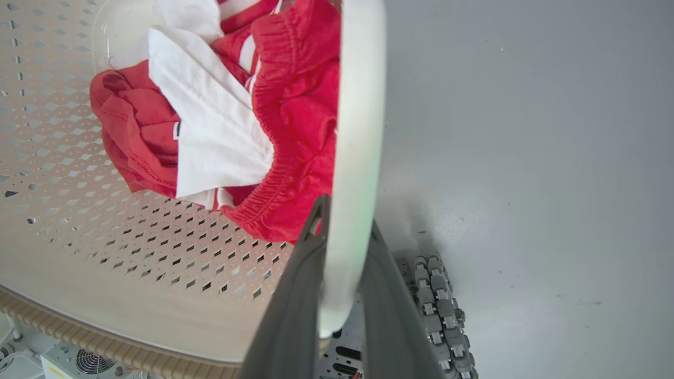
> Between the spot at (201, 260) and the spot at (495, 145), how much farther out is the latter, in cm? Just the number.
8.1
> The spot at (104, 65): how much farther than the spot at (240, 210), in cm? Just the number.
7.3
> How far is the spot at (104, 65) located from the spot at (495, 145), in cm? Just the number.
41.1
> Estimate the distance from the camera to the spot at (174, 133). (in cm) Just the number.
20.2
